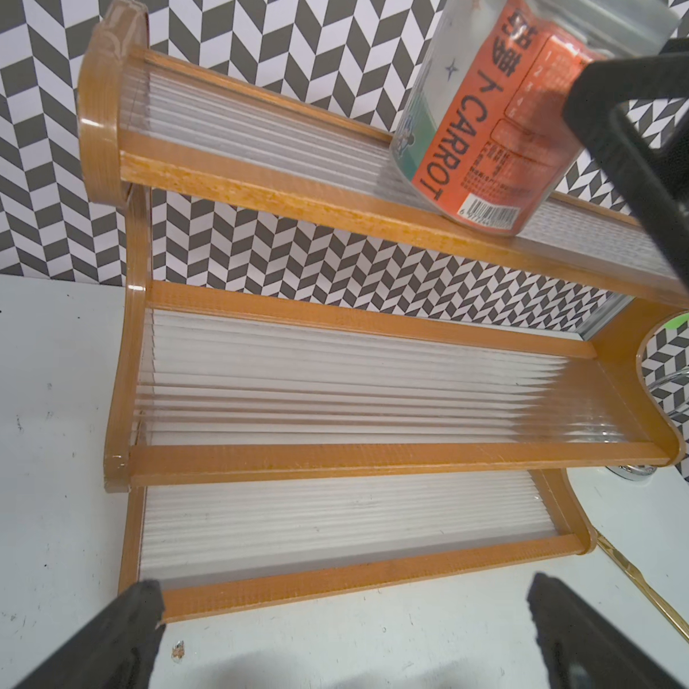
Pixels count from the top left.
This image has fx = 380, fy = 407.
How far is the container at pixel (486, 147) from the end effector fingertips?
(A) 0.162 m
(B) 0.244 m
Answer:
(A)
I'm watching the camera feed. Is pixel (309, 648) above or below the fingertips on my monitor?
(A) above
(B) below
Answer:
(B)
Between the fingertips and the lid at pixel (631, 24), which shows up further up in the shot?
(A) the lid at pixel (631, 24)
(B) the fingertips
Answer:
(A)
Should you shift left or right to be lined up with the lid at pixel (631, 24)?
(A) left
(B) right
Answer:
(B)
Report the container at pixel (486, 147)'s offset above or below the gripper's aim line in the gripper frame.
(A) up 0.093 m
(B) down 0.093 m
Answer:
(A)
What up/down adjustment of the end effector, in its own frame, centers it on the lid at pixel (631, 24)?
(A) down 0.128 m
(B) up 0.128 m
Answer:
(B)
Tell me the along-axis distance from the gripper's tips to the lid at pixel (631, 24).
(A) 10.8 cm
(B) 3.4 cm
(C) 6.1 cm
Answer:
(A)
